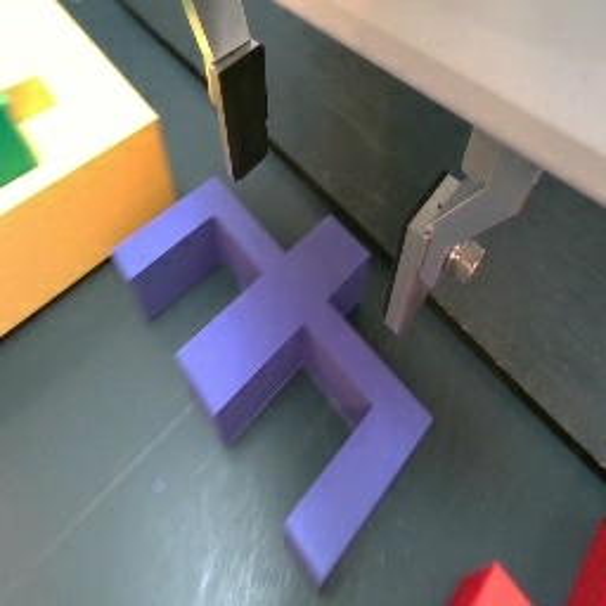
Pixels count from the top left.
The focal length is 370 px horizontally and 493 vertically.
<question>If I'm looking through this camera, how far away is the spot at (140, 69)?</question>
<answer>32.3 cm</answer>
<question>Please tell me the depth of the spot at (578, 432) as seen from the camera.</question>
<answer>17.3 cm</answer>
<question>depth of the spot at (382, 245)</question>
<answer>22.3 cm</answer>
<question>Which has the larger depth value, the spot at (91, 287) or the spot at (398, 410)?</question>
<answer>the spot at (91, 287)</answer>
